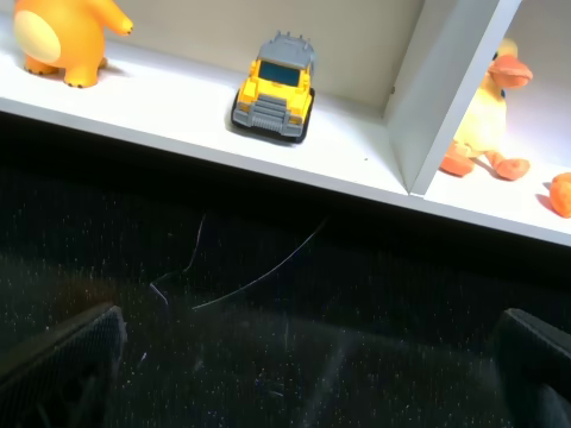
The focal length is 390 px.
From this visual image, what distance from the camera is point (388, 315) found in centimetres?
32.0

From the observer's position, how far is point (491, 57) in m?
0.248

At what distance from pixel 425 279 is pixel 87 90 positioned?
0.347m

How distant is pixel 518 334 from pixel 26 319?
274 millimetres

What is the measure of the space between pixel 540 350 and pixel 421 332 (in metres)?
0.250

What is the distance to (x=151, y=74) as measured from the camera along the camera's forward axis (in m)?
0.386

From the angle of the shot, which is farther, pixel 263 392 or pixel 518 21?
pixel 518 21

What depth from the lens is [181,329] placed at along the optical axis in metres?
0.266

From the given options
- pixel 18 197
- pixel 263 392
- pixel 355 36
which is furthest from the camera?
pixel 355 36

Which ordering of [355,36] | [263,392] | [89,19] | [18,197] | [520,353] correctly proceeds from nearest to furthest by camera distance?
[520,353] < [263,392] < [89,19] < [18,197] < [355,36]

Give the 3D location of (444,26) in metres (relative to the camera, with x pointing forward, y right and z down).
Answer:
(0.320, 0.133, -0.157)

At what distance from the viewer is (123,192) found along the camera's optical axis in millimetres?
377

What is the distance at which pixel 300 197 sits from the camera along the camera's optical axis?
1.438ft

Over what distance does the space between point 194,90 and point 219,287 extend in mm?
193

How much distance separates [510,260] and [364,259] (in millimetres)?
182

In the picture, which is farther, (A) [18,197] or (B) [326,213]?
(B) [326,213]

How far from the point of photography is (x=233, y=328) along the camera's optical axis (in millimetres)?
276

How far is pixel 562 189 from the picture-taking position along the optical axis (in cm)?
33.3

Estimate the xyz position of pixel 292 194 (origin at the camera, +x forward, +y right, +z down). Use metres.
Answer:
(0.438, 0.008, -0.022)

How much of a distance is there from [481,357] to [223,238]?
23.8 cm

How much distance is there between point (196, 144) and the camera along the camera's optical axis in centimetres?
29.0

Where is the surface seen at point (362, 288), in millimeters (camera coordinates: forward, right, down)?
(340, 68, 66)
